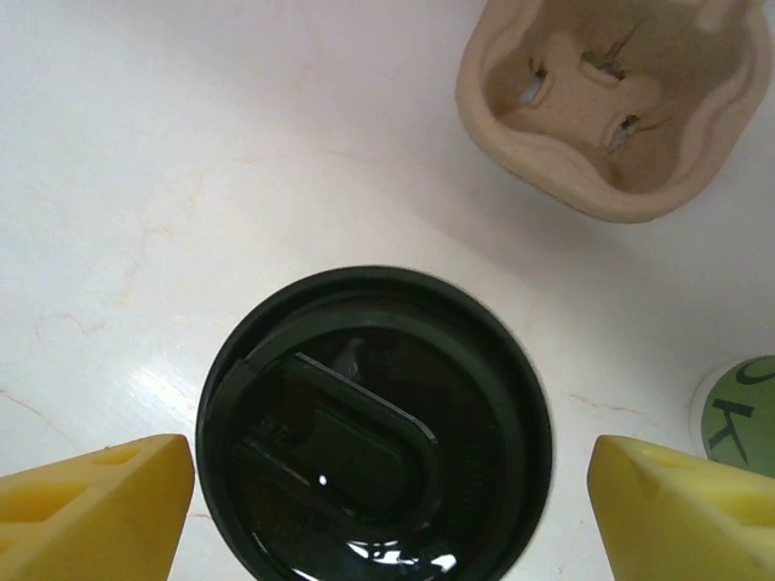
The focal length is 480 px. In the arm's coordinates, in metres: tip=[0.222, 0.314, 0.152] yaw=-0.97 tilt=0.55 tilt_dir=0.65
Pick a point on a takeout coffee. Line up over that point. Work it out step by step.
Takeout coffee: at (373, 424)
Where the gripper would land: (393, 447)
Error right in the picture ≈ -0.004 m
Error up in the picture ≈ 0.005 m
Picture right, in the arm's axes = (cos(yaw), sin(yaw)) = (cos(-0.97), sin(-0.97)) = (0.565, -0.825)
Picture up, in the arm's axes = (-sin(yaw), cos(yaw)) = (0.825, 0.565)
Move = error right × picture right + error up × picture up = -0.004 × (0.565, -0.825) + 0.005 × (0.825, 0.565) = (0.002, 0.006) m
Goal = tip + move = (0.222, 0.314) + (0.002, 0.006) = (0.224, 0.320) m
Length of the move = √(0.002² + 0.006²) = 0.006 m
Lined up to begin with (within 0.02 m)? 0.006 < 0.02, so yes
